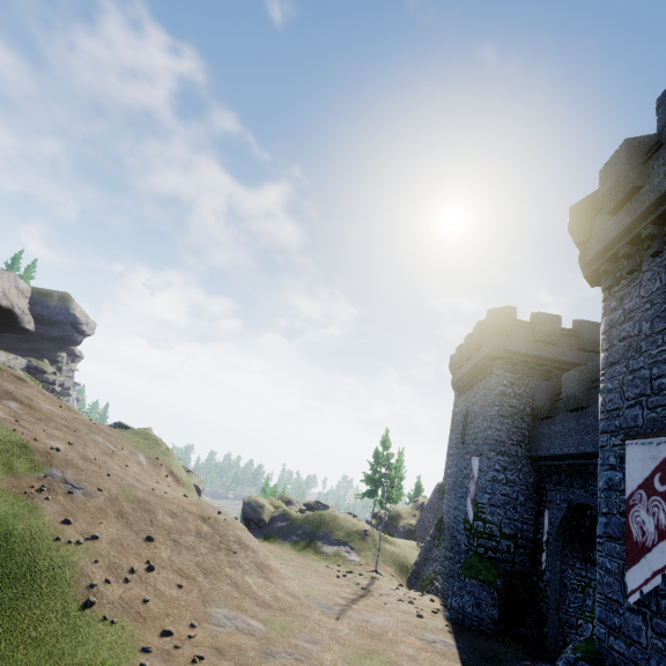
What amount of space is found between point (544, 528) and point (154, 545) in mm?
18205

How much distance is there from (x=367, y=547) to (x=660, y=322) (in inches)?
1029

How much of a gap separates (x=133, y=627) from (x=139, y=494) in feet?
28.5

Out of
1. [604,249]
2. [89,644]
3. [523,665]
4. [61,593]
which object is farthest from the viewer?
[523,665]

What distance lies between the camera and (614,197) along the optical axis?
1167cm

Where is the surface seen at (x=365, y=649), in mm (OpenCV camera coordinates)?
(1169, 11085, 12497)

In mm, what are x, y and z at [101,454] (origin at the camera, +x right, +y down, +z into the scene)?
(-13209, 7041, 21208)

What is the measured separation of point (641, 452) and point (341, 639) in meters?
11.5

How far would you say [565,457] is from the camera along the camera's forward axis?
1673cm

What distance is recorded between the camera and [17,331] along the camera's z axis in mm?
66306

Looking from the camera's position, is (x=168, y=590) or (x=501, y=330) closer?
(x=168, y=590)

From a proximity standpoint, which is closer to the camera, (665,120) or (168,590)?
(665,120)

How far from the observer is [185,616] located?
38.0 ft

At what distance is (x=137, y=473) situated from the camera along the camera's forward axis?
21.6 meters

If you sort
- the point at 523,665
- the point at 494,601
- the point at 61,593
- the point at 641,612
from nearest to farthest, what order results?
1. the point at 641,612
2. the point at 61,593
3. the point at 523,665
4. the point at 494,601

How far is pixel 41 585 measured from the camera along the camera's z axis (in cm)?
1041

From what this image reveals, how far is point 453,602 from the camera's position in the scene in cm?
1780

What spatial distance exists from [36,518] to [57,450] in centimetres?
649

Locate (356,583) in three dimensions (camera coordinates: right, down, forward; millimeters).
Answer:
(1445, 14999, 21501)

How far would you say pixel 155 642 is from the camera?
10014mm

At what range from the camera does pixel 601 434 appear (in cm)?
1097

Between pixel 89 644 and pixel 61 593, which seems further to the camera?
pixel 61 593

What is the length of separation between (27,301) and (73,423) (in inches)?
2352
